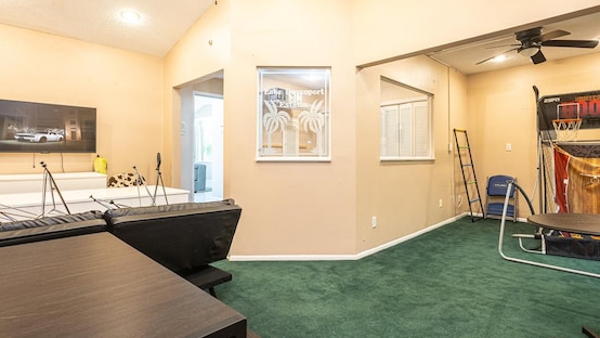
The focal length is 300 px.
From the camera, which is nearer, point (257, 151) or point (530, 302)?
point (530, 302)

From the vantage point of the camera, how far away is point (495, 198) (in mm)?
5427

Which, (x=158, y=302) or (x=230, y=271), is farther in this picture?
(x=230, y=271)

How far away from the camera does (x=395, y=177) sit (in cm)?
394

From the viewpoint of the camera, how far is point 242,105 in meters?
3.35

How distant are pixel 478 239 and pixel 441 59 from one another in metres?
2.87

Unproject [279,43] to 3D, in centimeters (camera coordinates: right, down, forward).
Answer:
(-21, -138, 332)

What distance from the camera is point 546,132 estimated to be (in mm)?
4005

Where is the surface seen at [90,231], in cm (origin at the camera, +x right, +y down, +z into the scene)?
(-107, 32, 160)

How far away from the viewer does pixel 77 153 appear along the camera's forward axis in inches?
176

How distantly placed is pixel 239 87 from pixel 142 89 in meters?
2.50

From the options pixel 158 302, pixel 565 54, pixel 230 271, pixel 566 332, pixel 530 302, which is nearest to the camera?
pixel 158 302

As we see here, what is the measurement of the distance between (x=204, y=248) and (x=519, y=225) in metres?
5.03

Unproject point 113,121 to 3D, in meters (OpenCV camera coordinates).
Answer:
(-2.85, -0.73, 4.74)

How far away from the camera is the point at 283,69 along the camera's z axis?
134 inches

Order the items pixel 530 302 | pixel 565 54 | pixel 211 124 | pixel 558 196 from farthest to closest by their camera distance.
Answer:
pixel 211 124
pixel 565 54
pixel 558 196
pixel 530 302

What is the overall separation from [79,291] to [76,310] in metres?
0.12

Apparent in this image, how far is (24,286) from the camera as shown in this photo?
851 millimetres

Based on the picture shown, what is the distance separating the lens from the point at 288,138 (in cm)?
346

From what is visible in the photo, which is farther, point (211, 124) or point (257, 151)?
point (211, 124)

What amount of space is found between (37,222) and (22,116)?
3.45 metres

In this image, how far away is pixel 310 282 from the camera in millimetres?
2731

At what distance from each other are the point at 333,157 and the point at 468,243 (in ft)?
7.27
